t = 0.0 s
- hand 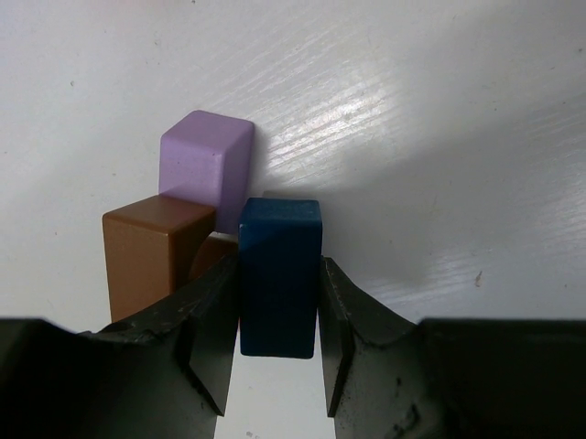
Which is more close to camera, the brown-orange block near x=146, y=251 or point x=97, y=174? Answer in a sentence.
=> Pretty sure it's the brown-orange block near x=146, y=251.
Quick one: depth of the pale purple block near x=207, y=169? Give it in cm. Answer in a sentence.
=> I'd estimate 13.9 cm.
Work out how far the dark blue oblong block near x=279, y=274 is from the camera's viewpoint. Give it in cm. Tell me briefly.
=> Roughly 13.4 cm from the viewpoint.
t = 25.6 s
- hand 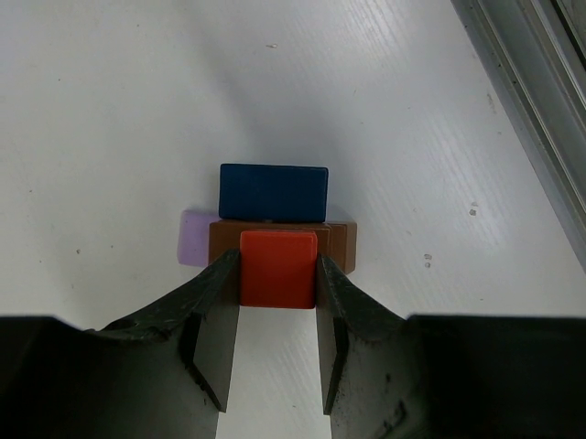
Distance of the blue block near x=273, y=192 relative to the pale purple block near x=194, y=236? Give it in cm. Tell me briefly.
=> About 5.2 cm, straight-line.
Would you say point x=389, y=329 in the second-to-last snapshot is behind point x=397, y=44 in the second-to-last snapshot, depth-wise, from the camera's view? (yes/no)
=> no
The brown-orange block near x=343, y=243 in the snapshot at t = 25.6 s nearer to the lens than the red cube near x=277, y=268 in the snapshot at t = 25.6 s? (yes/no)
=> no
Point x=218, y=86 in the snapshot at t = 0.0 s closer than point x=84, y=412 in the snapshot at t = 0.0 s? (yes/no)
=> no
